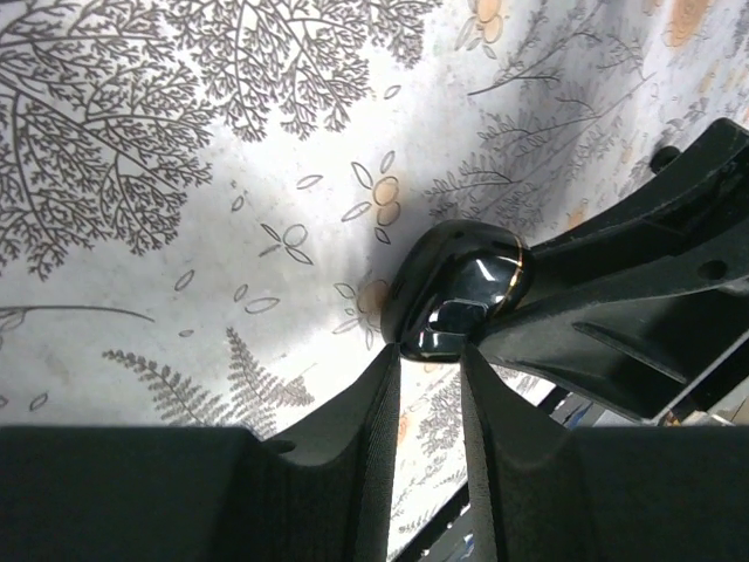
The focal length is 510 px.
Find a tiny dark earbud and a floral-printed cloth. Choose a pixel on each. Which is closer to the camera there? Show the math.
Tiny dark earbud: at (464, 278), depth ~ 15.3 cm
Floral-printed cloth: at (212, 152), depth ~ 10.7 cm
Depths: 10.7 < 15.3
Answer: floral-printed cloth
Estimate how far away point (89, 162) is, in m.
0.091
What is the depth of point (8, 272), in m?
0.090
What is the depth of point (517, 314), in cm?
16.6
